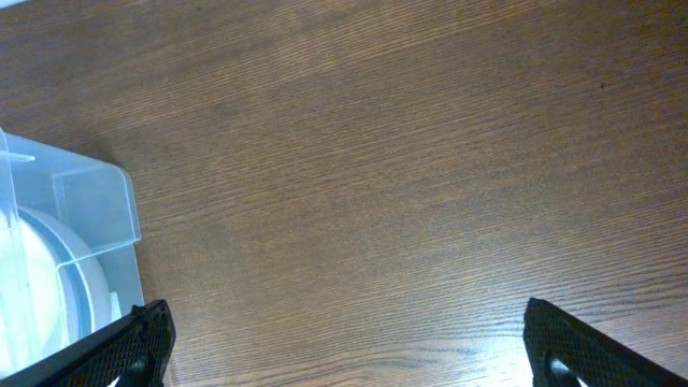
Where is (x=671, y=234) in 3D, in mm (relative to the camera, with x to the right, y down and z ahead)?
(277, 36, 290)

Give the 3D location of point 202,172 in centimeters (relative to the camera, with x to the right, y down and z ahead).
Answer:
(-12.7, -1.8, 32.1)

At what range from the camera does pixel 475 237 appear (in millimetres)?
301

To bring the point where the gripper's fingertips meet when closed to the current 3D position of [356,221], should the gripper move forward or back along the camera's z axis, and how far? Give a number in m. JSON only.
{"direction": "forward", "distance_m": 0.214}

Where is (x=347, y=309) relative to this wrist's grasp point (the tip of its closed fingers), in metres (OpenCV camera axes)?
(0.006, 0.068, 0.213)

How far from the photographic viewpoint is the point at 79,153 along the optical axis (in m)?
0.33

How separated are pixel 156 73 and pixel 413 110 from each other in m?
0.24

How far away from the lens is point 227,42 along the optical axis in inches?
12.71

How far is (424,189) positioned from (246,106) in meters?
0.18

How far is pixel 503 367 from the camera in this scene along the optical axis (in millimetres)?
296

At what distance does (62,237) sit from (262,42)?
0.24 metres

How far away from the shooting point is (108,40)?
0.33 meters

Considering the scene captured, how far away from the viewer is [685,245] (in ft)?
0.95

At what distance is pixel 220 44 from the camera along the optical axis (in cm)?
32.3

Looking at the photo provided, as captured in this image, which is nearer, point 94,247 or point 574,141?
point 574,141

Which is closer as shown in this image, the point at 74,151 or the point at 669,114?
the point at 669,114

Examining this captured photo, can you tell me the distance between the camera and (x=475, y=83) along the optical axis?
0.31m

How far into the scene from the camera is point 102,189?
32.4cm

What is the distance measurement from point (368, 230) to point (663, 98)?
27.5 cm

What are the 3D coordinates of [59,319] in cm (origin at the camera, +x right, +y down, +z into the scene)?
(-19.6, 8.9, 24.0)

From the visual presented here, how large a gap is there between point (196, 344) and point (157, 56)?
271 millimetres

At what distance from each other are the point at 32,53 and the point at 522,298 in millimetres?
511

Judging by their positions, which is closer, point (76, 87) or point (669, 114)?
point (669, 114)

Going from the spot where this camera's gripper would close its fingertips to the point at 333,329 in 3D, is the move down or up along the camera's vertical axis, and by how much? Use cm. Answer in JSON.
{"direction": "down", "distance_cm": 8.7}

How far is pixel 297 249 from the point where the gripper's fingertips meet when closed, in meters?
0.22
